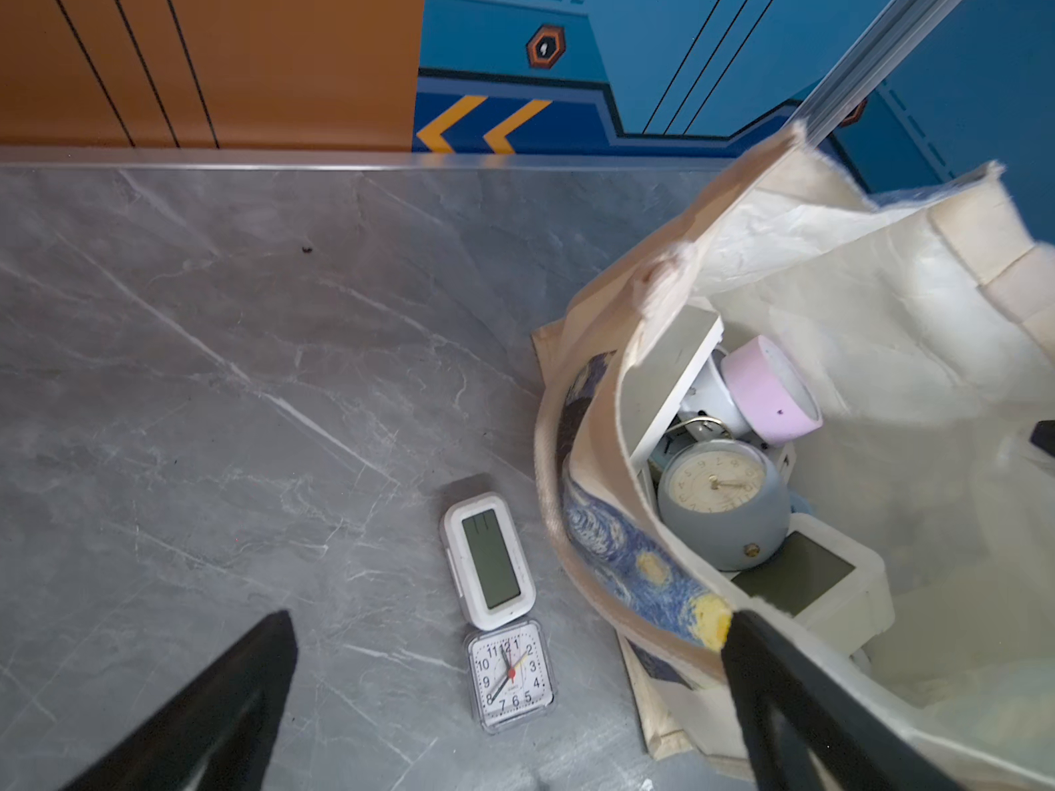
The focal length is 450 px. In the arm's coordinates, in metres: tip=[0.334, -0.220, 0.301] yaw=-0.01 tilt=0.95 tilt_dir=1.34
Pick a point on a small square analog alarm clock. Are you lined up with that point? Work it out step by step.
Small square analog alarm clock: at (510, 678)
Where the gripper would land if lowered straight down: (403, 621)
Offset right in the picture: about 0.077 m
Offset up in the picture: about -0.034 m
Picture right, in the arm's axes = (cos(yaw), sin(yaw)) = (cos(-0.01), sin(-0.01)) = (1.000, -0.010)
Picture up, in the arm's axes = (-sin(yaw), cos(yaw)) = (0.010, 1.000)
Move = offset right * picture right + offset up * picture up = 0.077 * (1.000, -0.010) + (-0.034) * (0.010, 1.000) = (0.077, -0.035) m
New position = tip + move = (0.334, -0.220) + (0.077, -0.035) = (0.411, -0.255) m
Length of the move = sqrt(0.077^2 + (-0.035)^2) = 0.085 m
Lined up (within 0.02 m)? 0.085 >= 0.02, so no
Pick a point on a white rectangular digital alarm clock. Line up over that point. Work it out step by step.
White rectangular digital alarm clock: at (490, 560)
Where the gripper would land if lowered straight down: (403, 621)
Offset right in the picture: about 0.059 m
Offset up in the picture: about 0.040 m
Picture right, in the arm's axes = (cos(yaw), sin(yaw)) = (cos(-0.01), sin(-0.01)) = (1.000, -0.010)
Picture up, in the arm's axes = (-sin(yaw), cos(yaw)) = (0.010, 1.000)
Move = offset right * picture right + offset up * picture up = 0.059 * (1.000, -0.010) + 0.040 * (0.010, 1.000) = (0.059, 0.039) m
New position = tip + move = (0.334, -0.220) + (0.059, 0.039) = (0.393, -0.181) m
Length of the move = sqrt(0.059^2 + 0.039^2) = 0.071 m
Lined up to begin with (within 0.02 m)? 0.071 >= 0.02, so no
